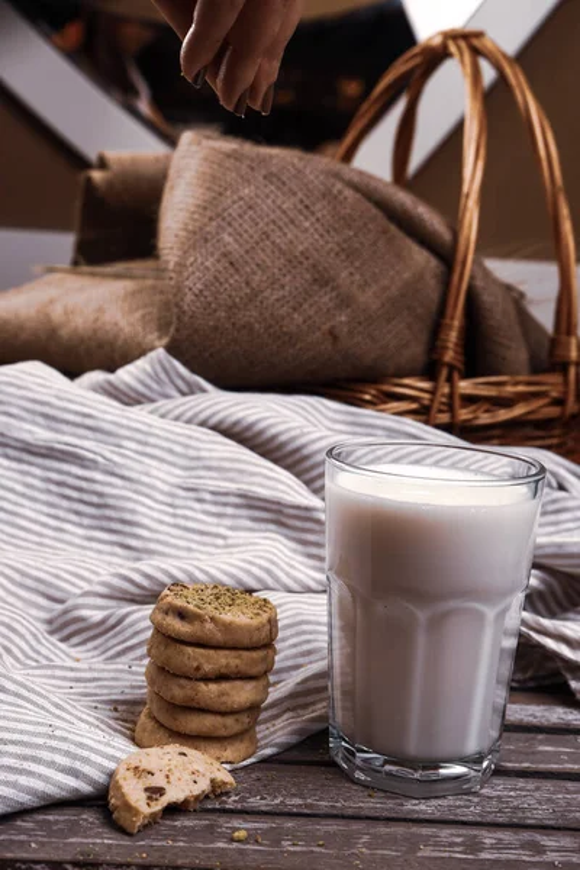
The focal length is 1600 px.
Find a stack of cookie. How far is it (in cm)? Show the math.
Location: (208, 670)
Opposite edges: (196, 748), (221, 586)
Apparent size = sqrt((221 - 196)^2 + (748 - 586)^2) = 164 px
Physical size: about 6.7 cm
Depth = focal length * physical size / apparent size = 1600 * 6.7 / 164 = 65.4 cm
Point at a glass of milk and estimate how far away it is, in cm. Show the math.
Location: (425, 608)
Opposite edges: (413, 793), (434, 445)
Apparent size = sqrt((434 - 413)^2 + (793 - 445)^2) = 349 px
Physical size: about 14.2 cm
Depth = focal length * physical size / apparent size = 1600 * 14.2 / 349 = 65.1 cm
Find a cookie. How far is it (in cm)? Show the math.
Location: (215, 616)
Opposite edges: (154, 608), (277, 625)
Apparent size = sqrt((277 - 154)^2 + (625 - 608)^2) = 124 px
Physical size: about 5.0 cm
Depth = focal length * physical size / apparent size = 1600 * 5.0 / 124 = 64.5 cm
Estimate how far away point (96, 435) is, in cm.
87.7
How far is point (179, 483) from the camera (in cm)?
86.6
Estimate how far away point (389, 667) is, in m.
0.66
